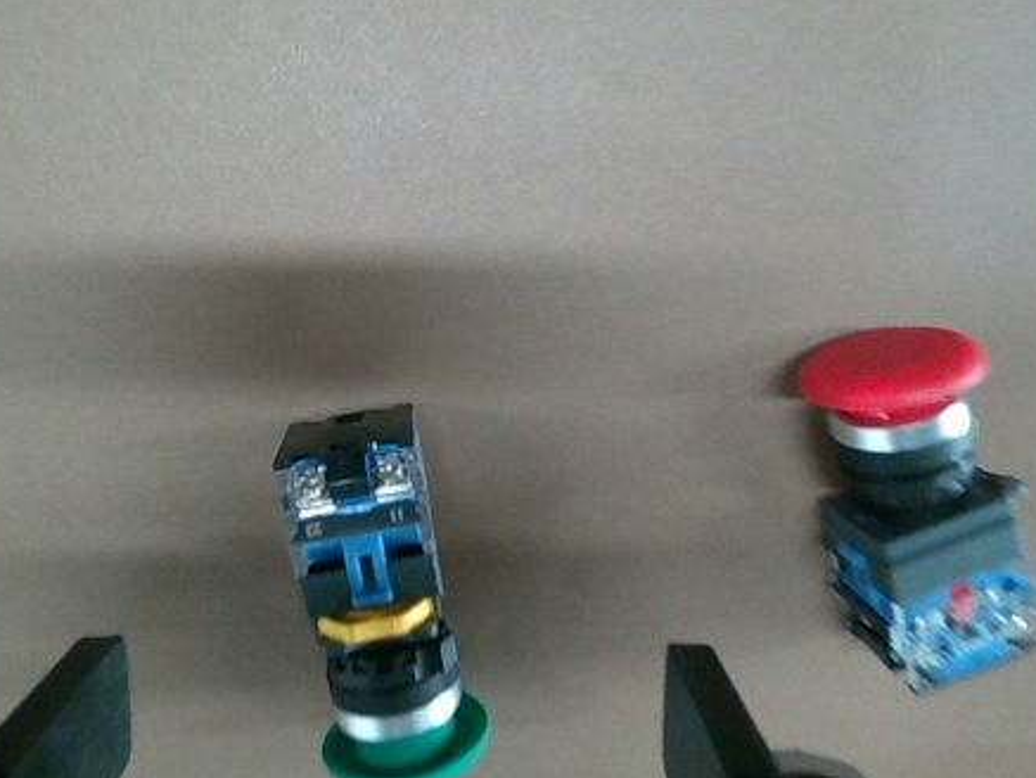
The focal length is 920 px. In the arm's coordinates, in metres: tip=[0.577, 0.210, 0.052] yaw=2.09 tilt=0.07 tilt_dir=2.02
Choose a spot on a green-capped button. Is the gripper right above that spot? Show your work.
Green-capped button: pixel (378, 606)
Where the gripper would land: (403, 618)
Error right in the image ~ -0.006 m
Error up in the image ~ 0.002 m
Image right, in the arm's axes = (cos(yaw), sin(yaw)) = (cos(2.09), sin(2.09)) = (-0.496, 0.868)
Image up, in the arm's axes = (-sin(yaw), cos(yaw)) = (-0.868, -0.496)
Move = error right * image right + error up * image up = -0.006 * (-0.496, 0.868) + 0.002 * (-0.868, -0.496) = (0.001, -0.006) m
Target = tip + move = (0.577, 0.210) + (0.001, -0.006) = (0.578, 0.204) m
Distance to move = sqrt(0.001**2 + (-0.006)**2) = 0.006 m
Lined up (within 0.02 m)? 0.006 < 0.02, so yes
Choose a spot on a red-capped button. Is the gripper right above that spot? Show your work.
Red-capped button: pixel (911, 508)
Where the gripper would land: (403, 618)
Error right in the image ~ 0.116 m
Error up in the image ~ 0.013 m
Image right, in the arm's axes = (cos(yaw), sin(yaw)) = (cos(2.09), sin(2.09)) = (-0.496, 0.868)
Image up, in the arm's axes = (-sin(yaw), cos(yaw)) = (-0.868, -0.496)
Move = error right * image right + error up * image up = 0.116 * (-0.496, 0.868) + 0.013 * (-0.868, -0.496) = (-0.069, 0.094) m
Target = tip + move = (0.577, 0.210) + (-0.069, 0.094) = (0.508, 0.304) m
Distance to move = sqrt((-0.069)**2 + 0.094**2) = 0.117 m
Lined up (within 0.02 m)? 0.117 >= 0.02, so no
